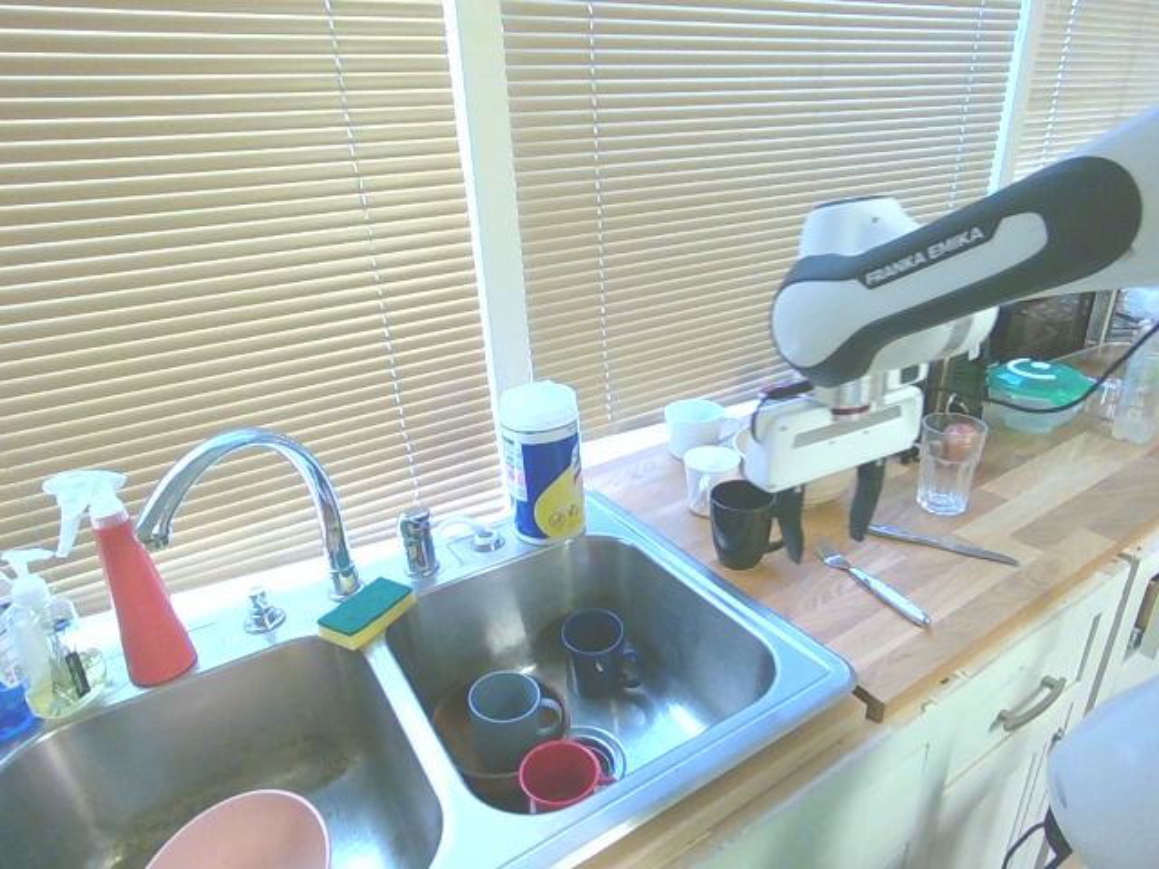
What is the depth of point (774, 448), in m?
0.654
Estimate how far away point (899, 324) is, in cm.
46.6
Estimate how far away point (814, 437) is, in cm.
67.5
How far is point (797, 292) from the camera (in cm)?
52.5
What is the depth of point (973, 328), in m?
0.546
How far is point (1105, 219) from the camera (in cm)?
36.1
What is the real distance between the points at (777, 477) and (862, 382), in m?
0.113
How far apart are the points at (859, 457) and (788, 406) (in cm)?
10.5
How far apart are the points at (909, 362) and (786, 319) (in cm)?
10.5
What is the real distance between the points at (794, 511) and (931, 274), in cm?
31.3
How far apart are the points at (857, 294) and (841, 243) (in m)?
0.138
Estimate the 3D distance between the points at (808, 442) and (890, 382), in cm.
9.2
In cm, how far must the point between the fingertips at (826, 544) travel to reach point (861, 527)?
4.2
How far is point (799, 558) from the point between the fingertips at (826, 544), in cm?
4.7
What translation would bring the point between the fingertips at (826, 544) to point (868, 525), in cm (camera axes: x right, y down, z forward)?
4.5, -1.9, 0.2
